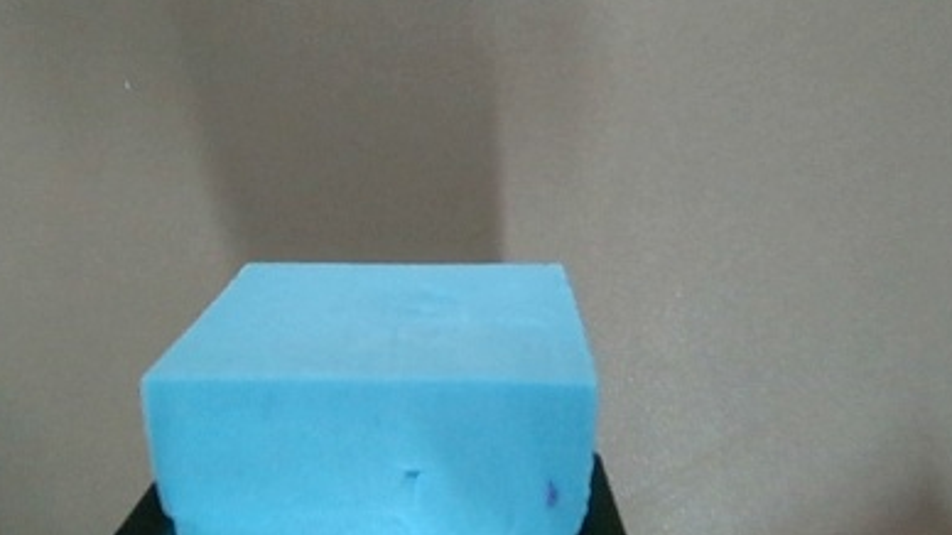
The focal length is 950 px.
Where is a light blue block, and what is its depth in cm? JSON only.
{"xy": [374, 430], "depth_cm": 12.7}
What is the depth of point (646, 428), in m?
0.244
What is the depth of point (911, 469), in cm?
24.1
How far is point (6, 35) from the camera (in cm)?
23.8
